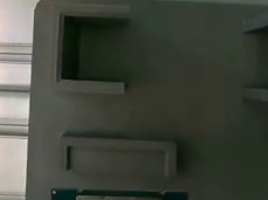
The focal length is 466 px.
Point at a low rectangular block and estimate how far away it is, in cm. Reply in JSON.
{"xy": [120, 156], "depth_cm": 22.8}
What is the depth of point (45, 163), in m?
0.240
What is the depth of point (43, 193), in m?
0.240
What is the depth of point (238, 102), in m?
0.236
